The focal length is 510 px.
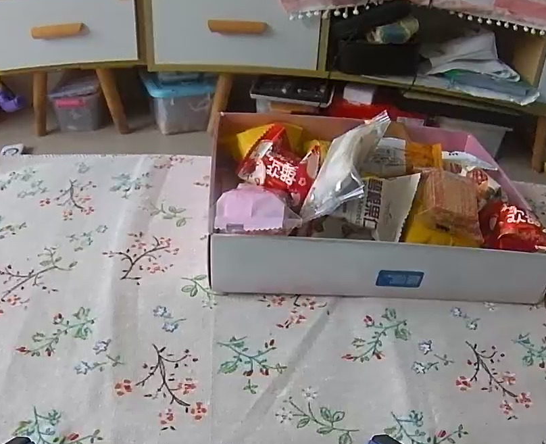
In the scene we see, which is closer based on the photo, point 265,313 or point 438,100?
point 265,313

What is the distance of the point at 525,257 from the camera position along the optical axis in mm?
318

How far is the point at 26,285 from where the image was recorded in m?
0.322

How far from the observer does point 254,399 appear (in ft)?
0.865

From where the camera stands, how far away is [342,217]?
33.5 centimetres

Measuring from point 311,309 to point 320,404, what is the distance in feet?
0.239

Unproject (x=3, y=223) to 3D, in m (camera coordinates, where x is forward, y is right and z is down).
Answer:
(0.379, -0.222, -0.006)

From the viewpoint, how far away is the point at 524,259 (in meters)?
0.319

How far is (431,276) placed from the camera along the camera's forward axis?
1.061ft

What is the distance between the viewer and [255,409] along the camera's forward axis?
10.16 inches

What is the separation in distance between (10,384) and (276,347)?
0.529 feet

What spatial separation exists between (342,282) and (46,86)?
1095 millimetres

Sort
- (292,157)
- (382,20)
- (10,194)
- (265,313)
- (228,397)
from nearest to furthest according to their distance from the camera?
1. (228,397)
2. (265,313)
3. (292,157)
4. (10,194)
5. (382,20)

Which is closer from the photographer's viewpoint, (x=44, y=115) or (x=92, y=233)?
(x=92, y=233)

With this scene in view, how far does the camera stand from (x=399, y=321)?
12.47 inches

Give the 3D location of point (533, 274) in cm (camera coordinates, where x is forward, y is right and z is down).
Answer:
(32.8, 18.8, 2.9)

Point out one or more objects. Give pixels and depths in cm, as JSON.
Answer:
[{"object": "white cardboard box", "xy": [378, 276], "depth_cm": 32.2}, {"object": "floral tablecloth", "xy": [81, 326], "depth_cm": 29.5}, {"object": "pink pack", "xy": [250, 211], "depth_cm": 29.2}]

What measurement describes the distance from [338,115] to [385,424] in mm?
995
